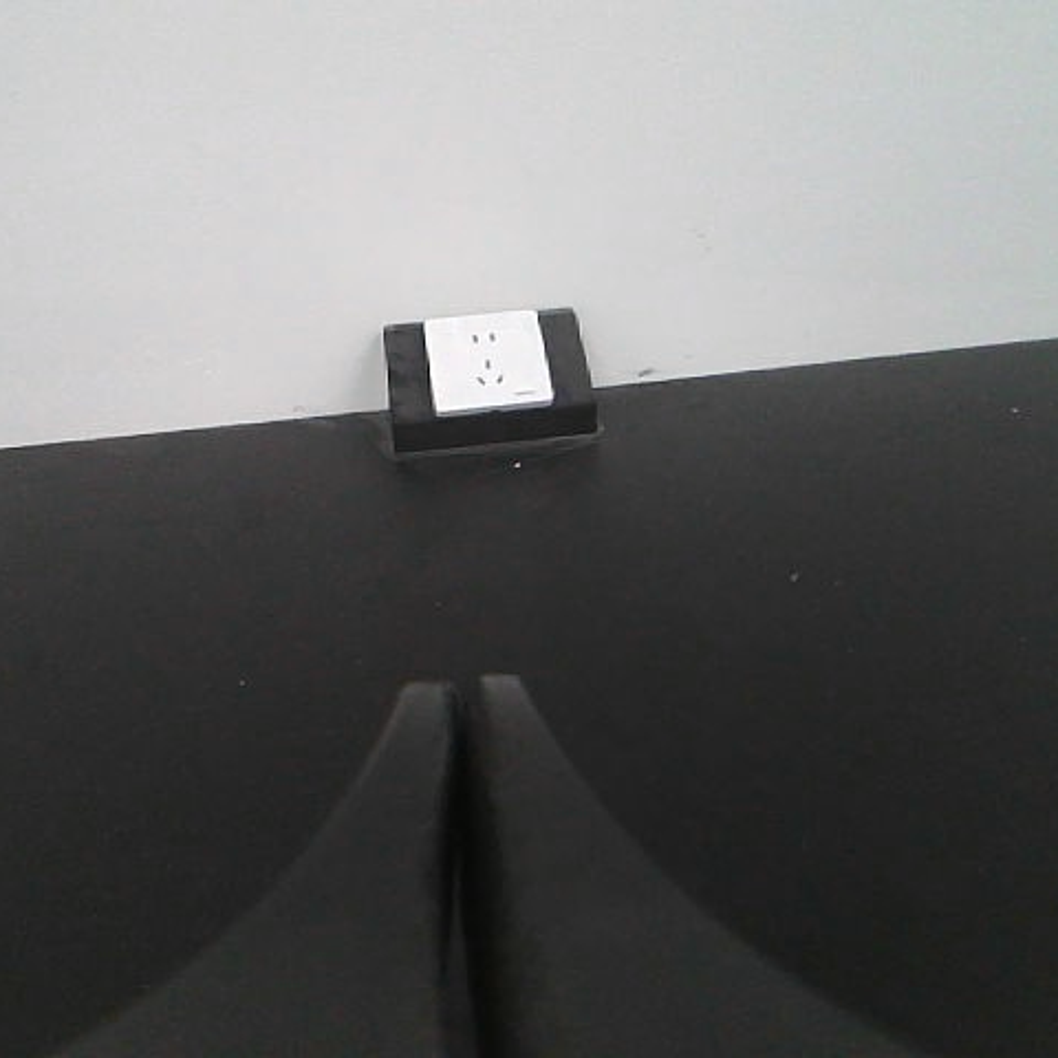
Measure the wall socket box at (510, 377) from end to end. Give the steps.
Real span ~ 14.3 cm
Opposite edges: (390, 390), (587, 370)
Span in the image = sqrt((587 - 390)**2 + (390 - 370)**2) = 198 px
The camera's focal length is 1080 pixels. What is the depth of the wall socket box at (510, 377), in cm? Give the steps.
Depth = focal length * real span / span in the image = 1080 * 14.3 / 198 = 78.0 cm
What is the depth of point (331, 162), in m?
0.765
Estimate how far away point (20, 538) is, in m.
0.700
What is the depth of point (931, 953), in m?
0.370
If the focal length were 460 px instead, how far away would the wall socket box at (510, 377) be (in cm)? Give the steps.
Depth = focal length * real span / span in the image = 460 * 14.3 / 198 = 33.2 cm
